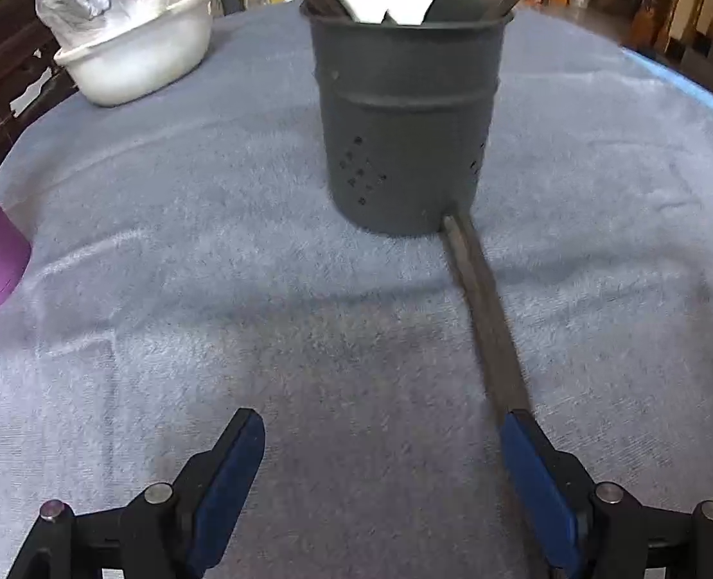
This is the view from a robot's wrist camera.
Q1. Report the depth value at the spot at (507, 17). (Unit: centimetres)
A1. Its depth is about 11.1 cm.

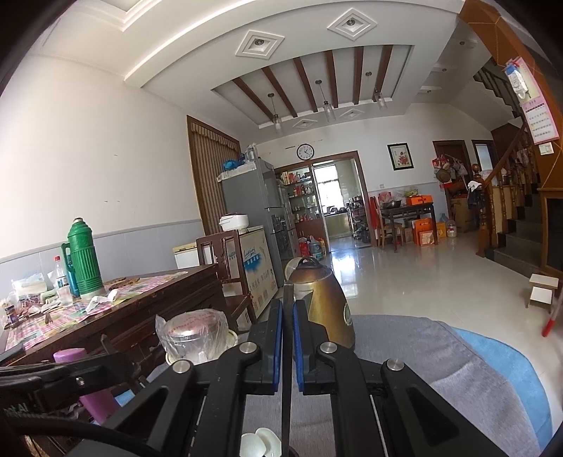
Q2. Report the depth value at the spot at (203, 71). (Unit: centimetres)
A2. Its depth is about 170.6 cm.

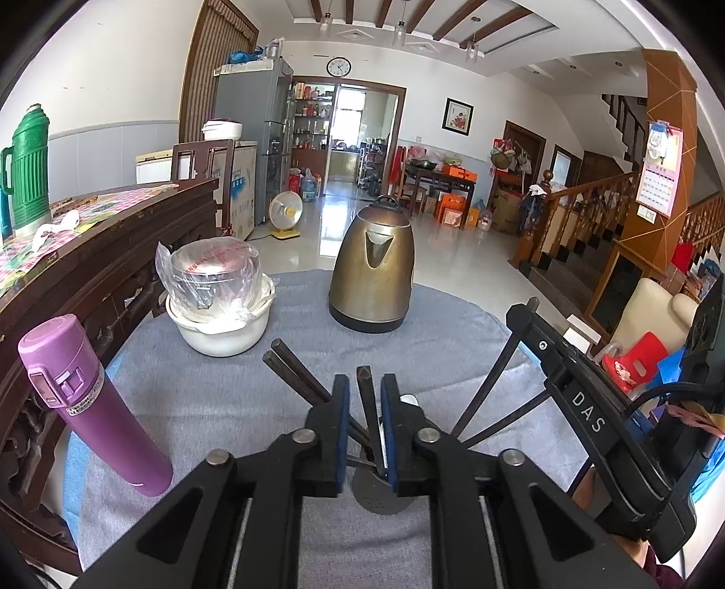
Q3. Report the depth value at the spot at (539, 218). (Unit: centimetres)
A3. Its depth is about 257.5 cm.

